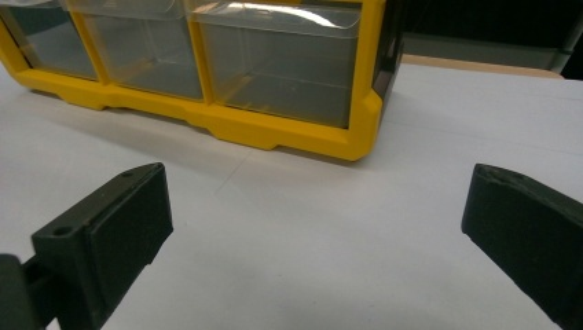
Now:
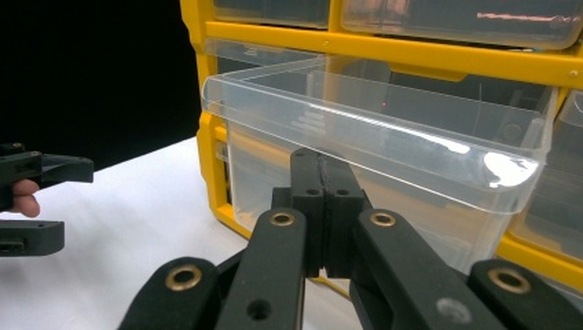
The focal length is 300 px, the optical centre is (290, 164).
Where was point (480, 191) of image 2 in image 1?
out of view
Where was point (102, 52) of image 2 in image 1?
out of view
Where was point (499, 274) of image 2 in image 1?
on the gripper
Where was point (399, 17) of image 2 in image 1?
out of view
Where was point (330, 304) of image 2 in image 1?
[130, 123]
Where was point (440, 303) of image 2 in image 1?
out of view
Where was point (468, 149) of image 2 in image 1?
out of view
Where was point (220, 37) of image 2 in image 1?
out of view
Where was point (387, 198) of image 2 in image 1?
out of view
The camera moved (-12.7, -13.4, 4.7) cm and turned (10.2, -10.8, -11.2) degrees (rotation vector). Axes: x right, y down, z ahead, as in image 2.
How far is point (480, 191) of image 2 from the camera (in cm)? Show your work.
Same point in image 1: out of view, so can't triangulate
Estimated depth ≈ 7.6 cm
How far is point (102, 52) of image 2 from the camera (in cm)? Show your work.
Same point in image 1: out of view, so can't triangulate
Estimated depth ≈ 81.1 cm
